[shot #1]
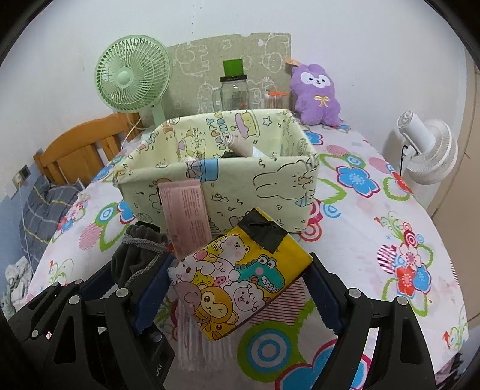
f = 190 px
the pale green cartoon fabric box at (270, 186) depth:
0.153 m
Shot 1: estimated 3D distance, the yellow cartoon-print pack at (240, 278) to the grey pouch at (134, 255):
0.086 m
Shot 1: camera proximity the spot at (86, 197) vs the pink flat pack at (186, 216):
the pink flat pack at (186, 216)
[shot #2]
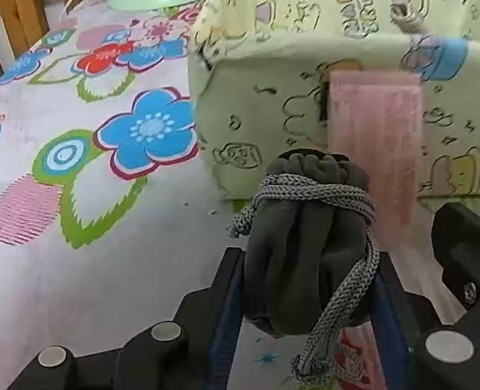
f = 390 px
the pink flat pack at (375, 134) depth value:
0.149 m
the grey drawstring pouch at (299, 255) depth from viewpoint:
0.110 m
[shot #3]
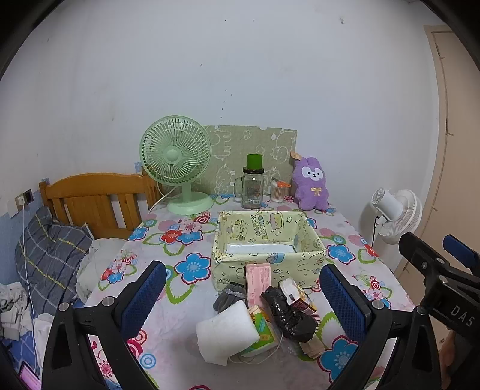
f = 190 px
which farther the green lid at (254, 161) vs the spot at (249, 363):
the green lid at (254, 161)
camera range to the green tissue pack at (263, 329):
0.220 m
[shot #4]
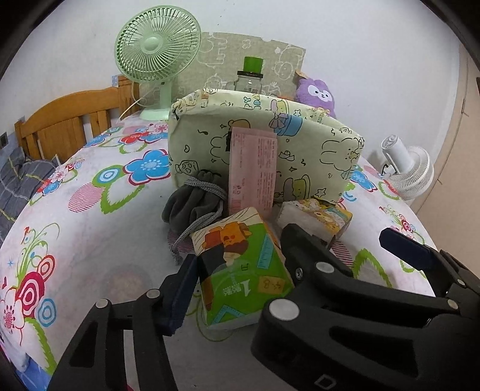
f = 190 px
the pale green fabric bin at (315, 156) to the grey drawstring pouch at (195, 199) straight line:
0.118 m
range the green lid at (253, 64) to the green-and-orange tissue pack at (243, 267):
0.505 m
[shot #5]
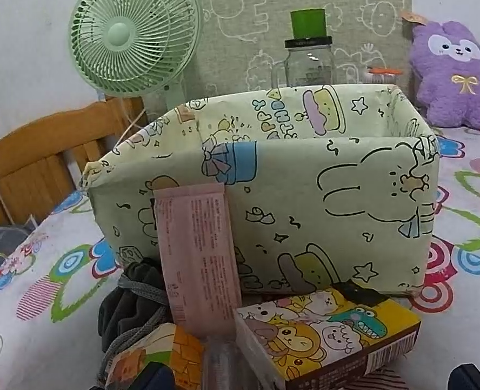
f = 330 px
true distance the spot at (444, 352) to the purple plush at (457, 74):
0.449 m
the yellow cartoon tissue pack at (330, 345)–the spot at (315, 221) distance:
0.063 m
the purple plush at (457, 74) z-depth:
0.410 m
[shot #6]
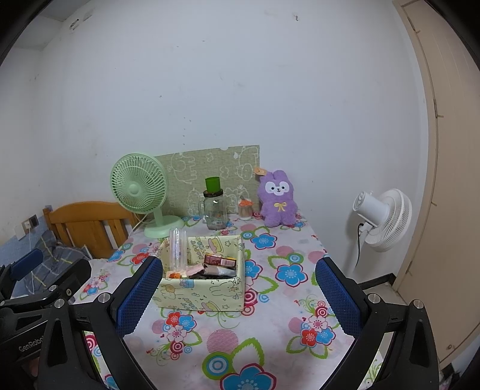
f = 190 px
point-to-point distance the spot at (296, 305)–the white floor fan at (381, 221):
0.572 m
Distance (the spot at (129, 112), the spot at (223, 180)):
0.540 m
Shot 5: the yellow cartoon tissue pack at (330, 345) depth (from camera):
0.115 m
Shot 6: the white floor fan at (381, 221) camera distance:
0.608 m
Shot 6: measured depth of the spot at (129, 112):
0.646 m
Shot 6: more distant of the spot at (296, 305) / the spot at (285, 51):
the spot at (285, 51)
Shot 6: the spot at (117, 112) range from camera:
0.639 m
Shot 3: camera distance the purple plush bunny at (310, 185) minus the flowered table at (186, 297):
0.336 m
